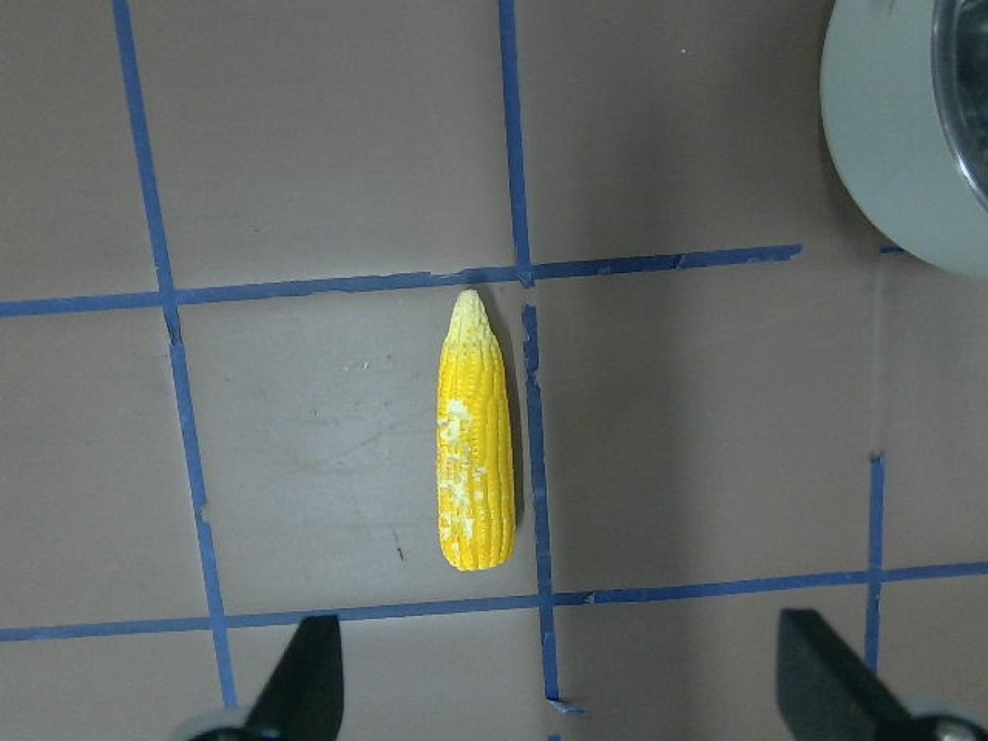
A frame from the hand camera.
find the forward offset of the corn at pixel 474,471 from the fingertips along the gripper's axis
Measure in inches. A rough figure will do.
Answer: 12 inches
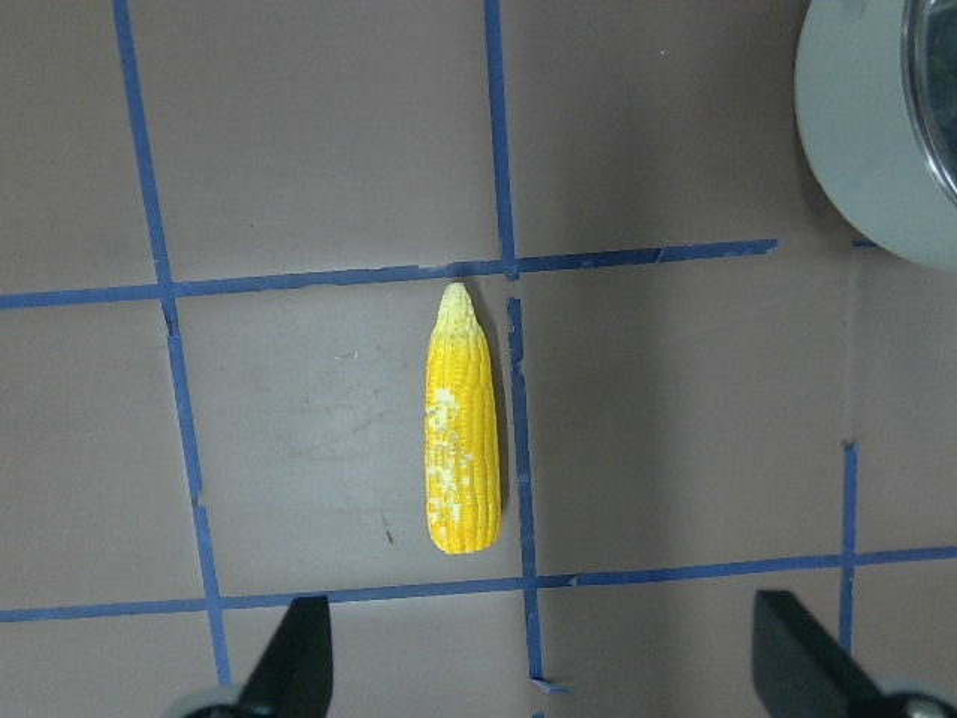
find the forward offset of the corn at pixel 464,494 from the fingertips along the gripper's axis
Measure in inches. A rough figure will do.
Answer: 12 inches
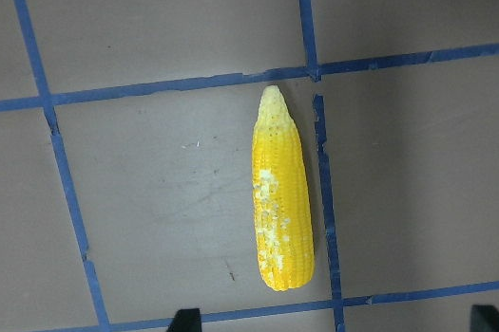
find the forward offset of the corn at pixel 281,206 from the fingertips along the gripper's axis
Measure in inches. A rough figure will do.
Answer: 9 inches
